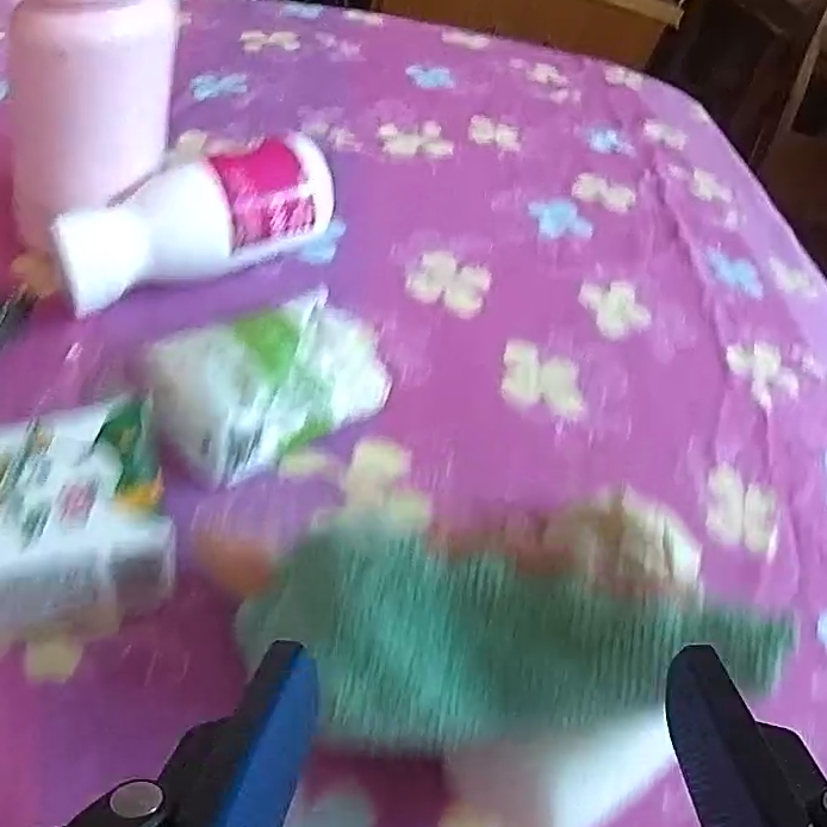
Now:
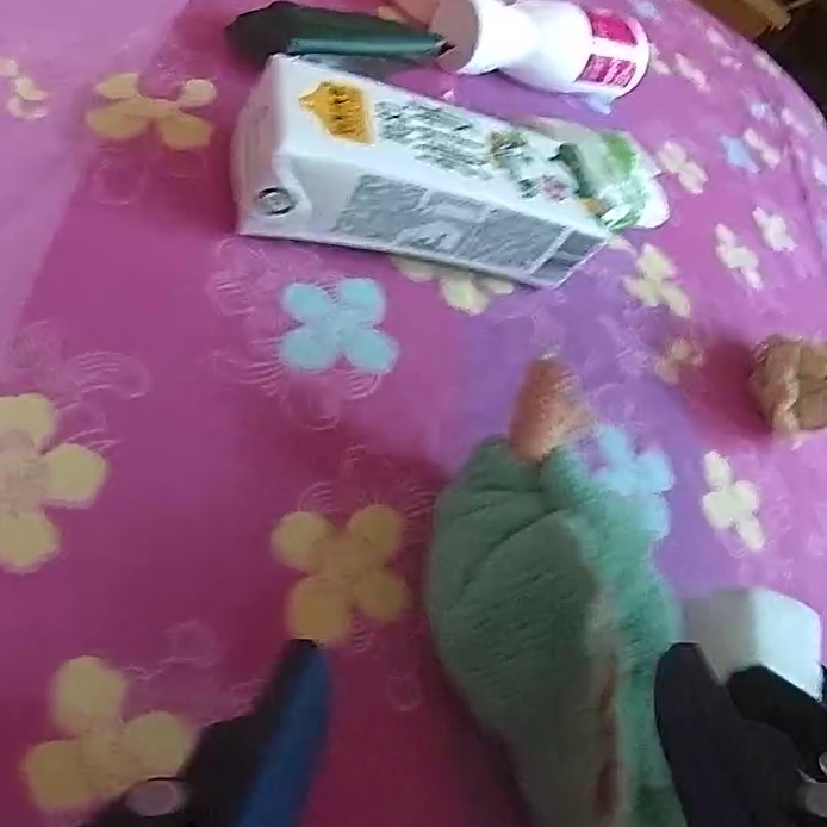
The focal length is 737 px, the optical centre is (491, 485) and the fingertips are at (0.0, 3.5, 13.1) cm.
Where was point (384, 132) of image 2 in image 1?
out of view
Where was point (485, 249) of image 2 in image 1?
[32, 607]
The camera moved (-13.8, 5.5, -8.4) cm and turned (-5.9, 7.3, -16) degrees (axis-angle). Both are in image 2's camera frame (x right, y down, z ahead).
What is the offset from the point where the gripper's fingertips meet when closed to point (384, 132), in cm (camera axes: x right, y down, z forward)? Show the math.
Same point in image 1: out of view, so can't triangulate
Depth ≈ 19.4 cm
Right of the camera ≈ -3.1 cm
Down from the camera ≈ -10.2 cm
Offset = (right, down, depth) − fingertips = (-3.1, -10.2, 19.4) − (0.0, 3.5, 13.1) = (-3.1, -13.7, 6.3) cm
Would closing now pinch that exact spot? no
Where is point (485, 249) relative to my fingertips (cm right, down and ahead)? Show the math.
Same point in image 1: (32, 607)
Lens distortion: too large to triangulate
Depth ≈ 23.0 cm
Right of the camera ≈ -0.2 cm
Down from the camera ≈ -7.6 cm
Offset = (right, down, depth) − fingertips = (-0.2, -7.6, 23.0) − (0.0, 3.5, 13.1) = (-0.2, -11.1, 9.9) cm
Would closing now pinch that exact spot? no
